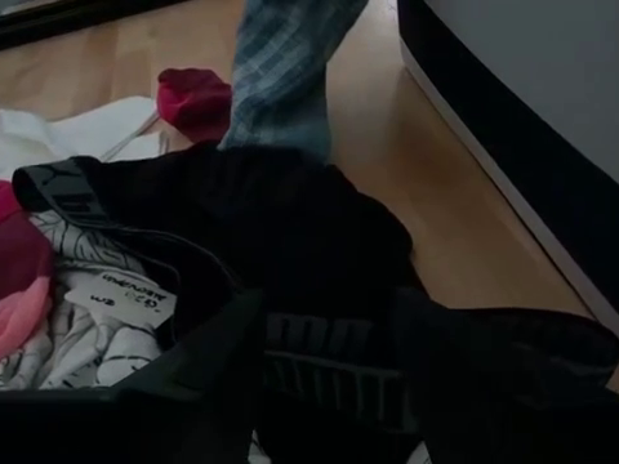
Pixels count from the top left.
measured depth of pixel column 181, row 289 ... 18 cm.
further back: pixel column 552, row 275 or pixel column 148, row 128 ... Pixel column 148, row 128.
distance pixel column 132, row 240 to pixel column 148, row 128 ... 20 cm.
measured depth of pixel column 181, row 328 ... 17 cm.
camera depth of pixel column 574, row 289 ... 22 cm.
pixel column 129, row 242 camera distance ... 21 cm.
